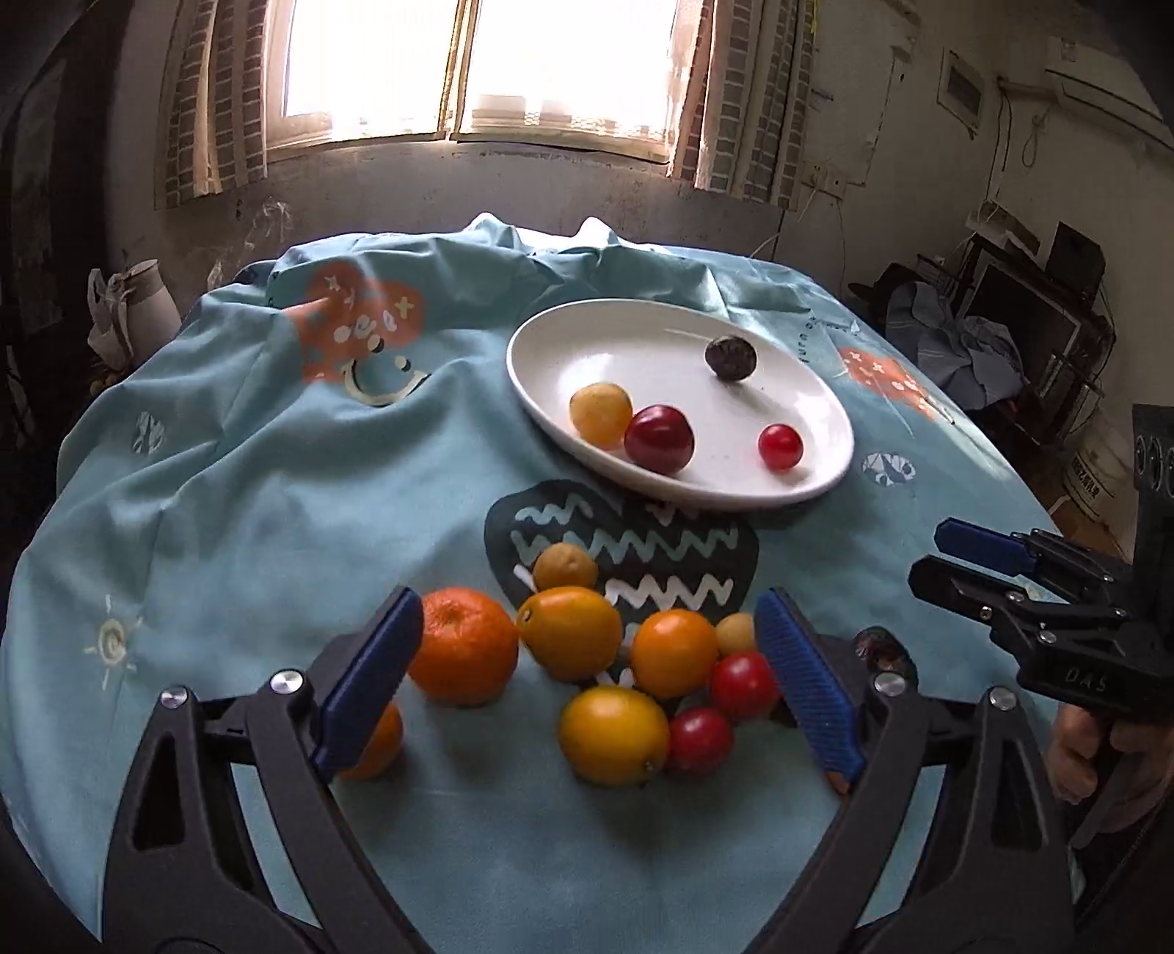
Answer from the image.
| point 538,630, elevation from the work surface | 2.4 centimetres |
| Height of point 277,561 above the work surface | 0.0 centimetres |
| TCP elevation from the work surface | 6.5 centimetres |
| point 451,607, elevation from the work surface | 3.0 centimetres |
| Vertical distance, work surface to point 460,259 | 3.0 centimetres |
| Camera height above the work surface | 18.1 centimetres |
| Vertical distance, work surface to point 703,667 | 1.8 centimetres |
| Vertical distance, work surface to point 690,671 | 1.8 centimetres |
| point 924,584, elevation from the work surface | 7.0 centimetres |
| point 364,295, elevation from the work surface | 3.2 centimetres |
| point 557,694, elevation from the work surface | 0.0 centimetres |
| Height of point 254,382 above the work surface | 2.0 centimetres |
